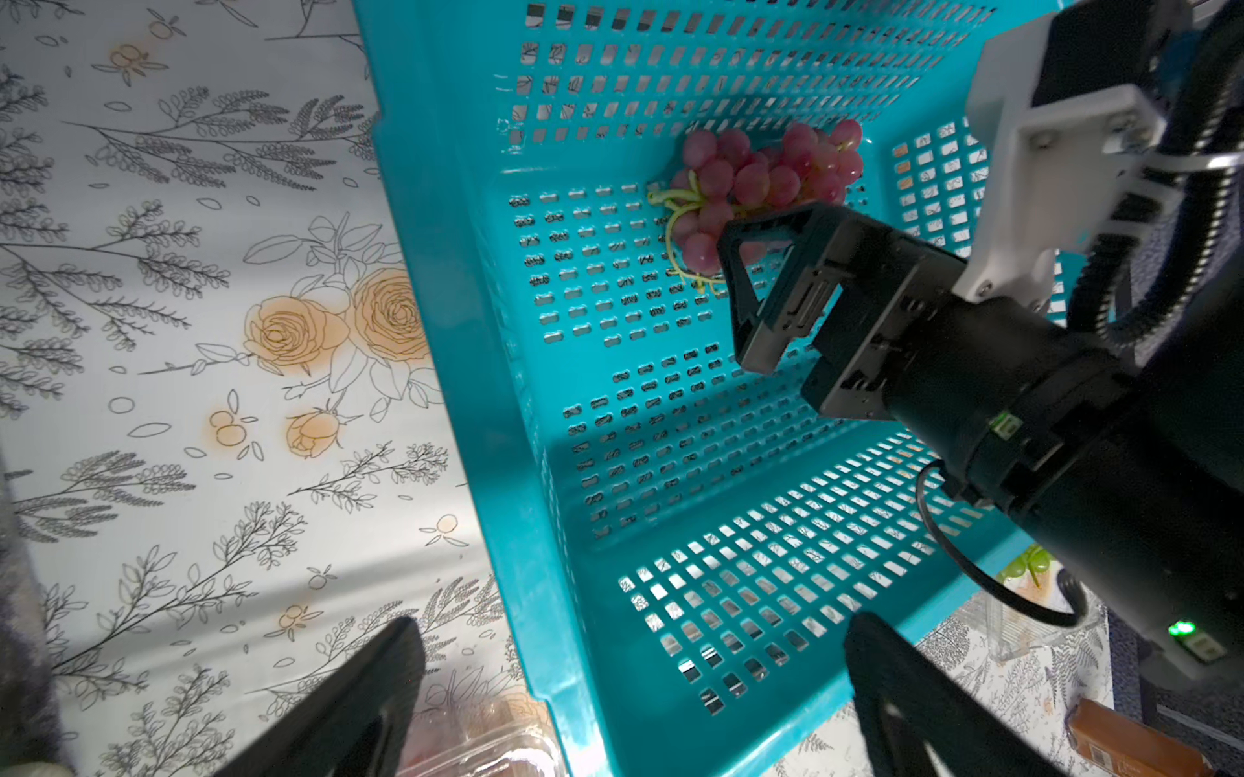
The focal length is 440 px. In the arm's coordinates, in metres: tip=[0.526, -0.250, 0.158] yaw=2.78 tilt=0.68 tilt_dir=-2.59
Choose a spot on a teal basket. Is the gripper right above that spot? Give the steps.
Teal basket: pixel (697, 522)
Spot straight below the gripper: (583, 586)
Gap right in the image ≈ 0.099 m
Gap up in the image ≈ -0.013 m, ignoring height (the point only appears above the landing spot because of the viewpoint)
Image right, in the arm's axes = (cos(yaw), sin(yaw)) = (cos(2.78), sin(2.78)) = (-0.935, 0.354)
Image up, in the arm's axes = (-sin(yaw), cos(yaw)) = (-0.354, -0.935)
Move = gap right × image right + gap up × image up = 0.099 × (-0.935, 0.354) + (-0.013) × (-0.354, -0.935) = (-0.088, 0.047) m
Target = tip + move = (0.526, -0.250) + (-0.088, 0.047) = (0.438, -0.203) m
Distance to move = √((-0.088)² + 0.047²) = 0.100 m
Lined up (within 0.02 m)? 0.100 ≥ 0.02, so no
